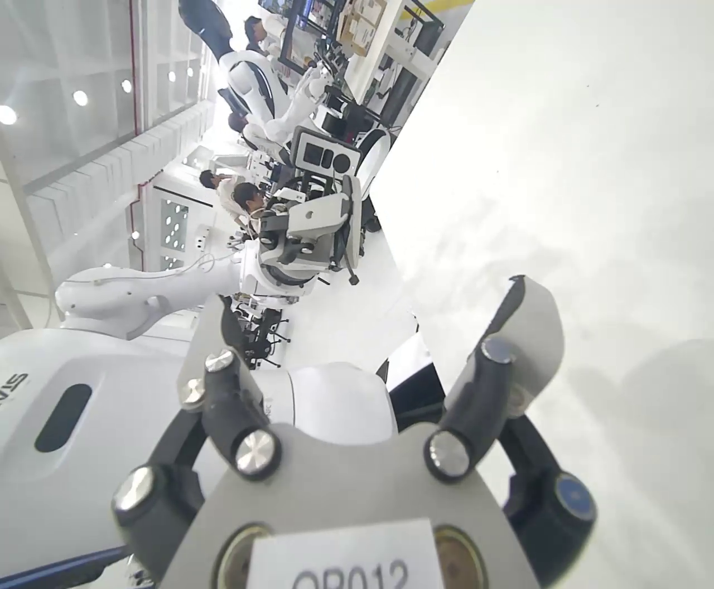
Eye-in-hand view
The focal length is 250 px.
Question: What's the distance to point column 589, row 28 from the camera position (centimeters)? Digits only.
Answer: 22.5

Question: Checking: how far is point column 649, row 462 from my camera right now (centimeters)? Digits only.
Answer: 14.1

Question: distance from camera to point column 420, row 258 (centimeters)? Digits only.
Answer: 38.9

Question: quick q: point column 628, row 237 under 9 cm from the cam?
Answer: Nope

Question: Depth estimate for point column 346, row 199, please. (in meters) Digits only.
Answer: 0.150

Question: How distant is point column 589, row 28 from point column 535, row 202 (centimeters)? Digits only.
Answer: 16.0

